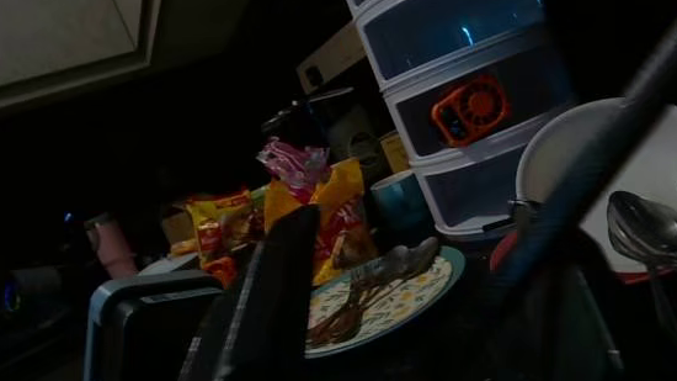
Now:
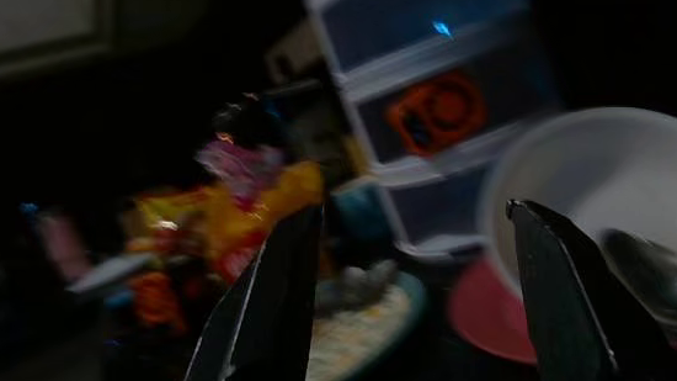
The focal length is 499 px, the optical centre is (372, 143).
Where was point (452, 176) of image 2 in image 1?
[484, 164]
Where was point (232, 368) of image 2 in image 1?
on the gripper
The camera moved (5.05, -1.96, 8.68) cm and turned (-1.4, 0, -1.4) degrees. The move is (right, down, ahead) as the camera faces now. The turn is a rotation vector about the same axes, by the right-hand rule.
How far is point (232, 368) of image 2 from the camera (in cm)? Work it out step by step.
In image 1: it moves with the camera, so can't triangulate
Depth by eye: about 6.4 cm
